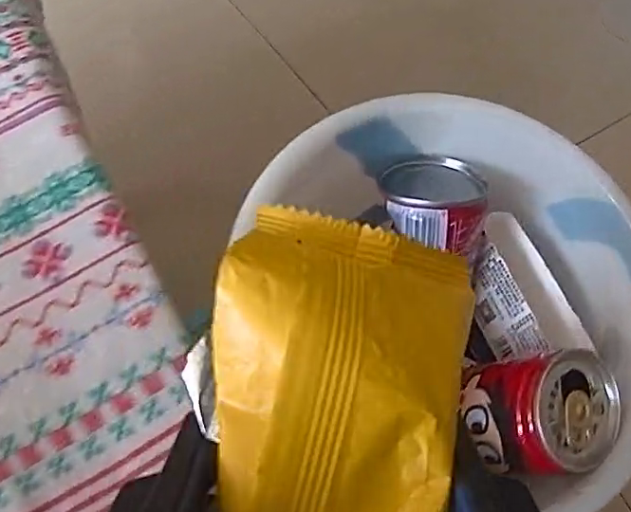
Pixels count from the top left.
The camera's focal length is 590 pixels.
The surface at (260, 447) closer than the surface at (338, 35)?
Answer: yes
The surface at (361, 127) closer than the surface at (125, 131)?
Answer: yes
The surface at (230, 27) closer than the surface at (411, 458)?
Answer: no
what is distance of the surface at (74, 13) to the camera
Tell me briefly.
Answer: Somewhere near 666 millimetres.
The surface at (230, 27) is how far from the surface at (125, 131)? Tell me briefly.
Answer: ~202 millimetres
